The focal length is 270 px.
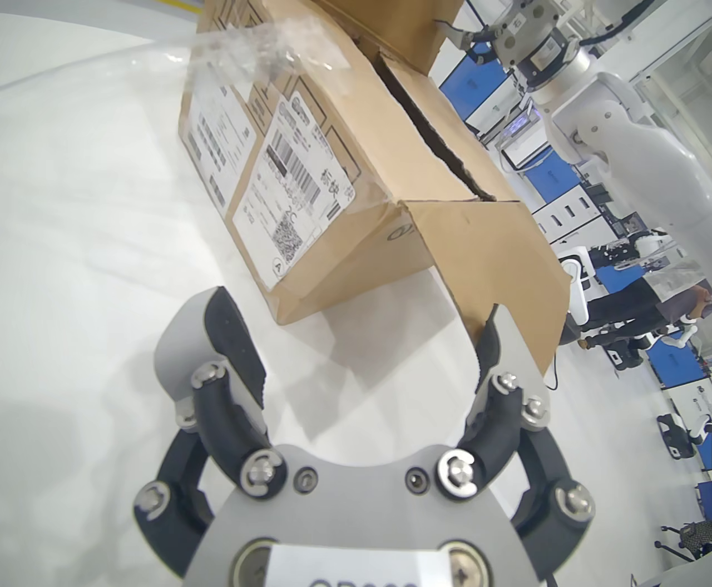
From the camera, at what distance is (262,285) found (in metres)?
0.23

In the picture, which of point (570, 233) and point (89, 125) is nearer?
point (89, 125)

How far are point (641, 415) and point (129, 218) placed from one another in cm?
512.1

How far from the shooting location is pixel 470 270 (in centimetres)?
15.0

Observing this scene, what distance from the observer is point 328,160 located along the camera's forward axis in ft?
0.48

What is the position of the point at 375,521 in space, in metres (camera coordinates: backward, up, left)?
(-0.051, -0.045, -0.002)

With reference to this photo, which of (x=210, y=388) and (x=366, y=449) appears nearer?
(x=210, y=388)

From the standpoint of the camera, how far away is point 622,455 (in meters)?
2.37

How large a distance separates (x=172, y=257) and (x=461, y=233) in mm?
218

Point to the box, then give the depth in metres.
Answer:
[312, 167], 0.156 metres

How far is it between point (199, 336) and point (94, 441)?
0.434ft

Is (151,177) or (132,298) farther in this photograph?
(151,177)

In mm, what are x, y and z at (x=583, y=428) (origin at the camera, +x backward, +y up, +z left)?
(-2126, -1148, -1844)

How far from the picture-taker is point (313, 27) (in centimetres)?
15.3

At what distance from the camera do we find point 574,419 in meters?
2.10

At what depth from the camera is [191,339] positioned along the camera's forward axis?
0.08 meters

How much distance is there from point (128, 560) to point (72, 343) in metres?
0.12

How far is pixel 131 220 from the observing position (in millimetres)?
200
